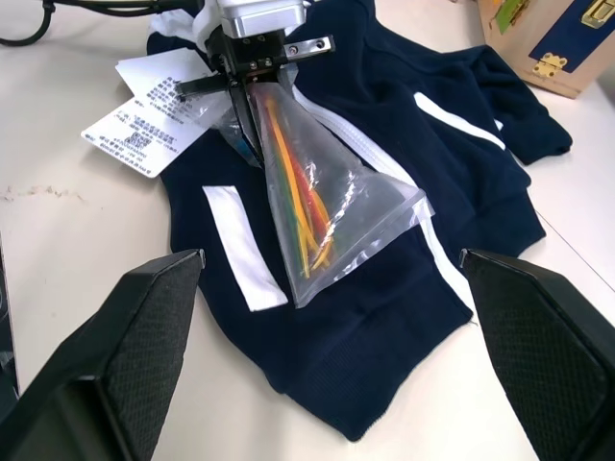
Pixel (260, 110) appears at a camera distance of 25.0 cm.
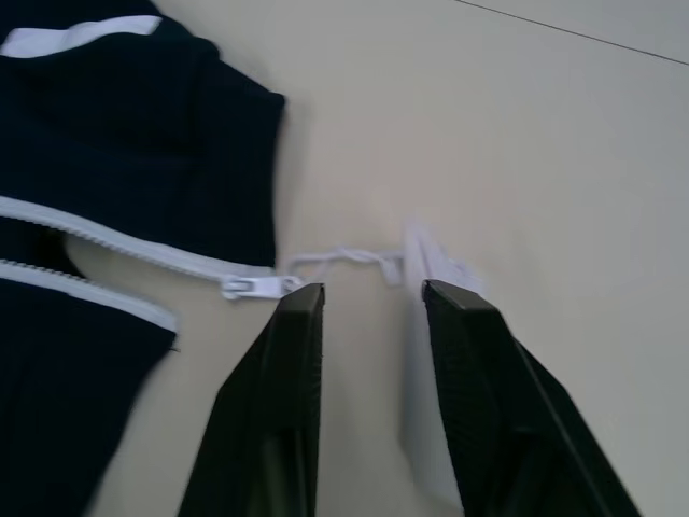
Pixel (480, 333) appears at a camera distance of 7.0 cm.
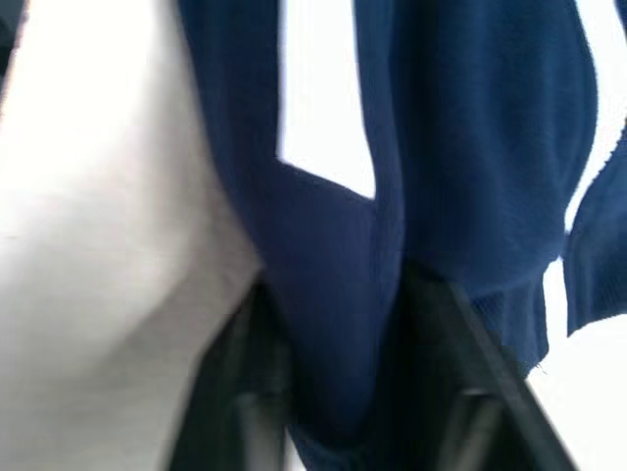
Pixel (123, 361) appears at a camera distance of 8.3 cm.
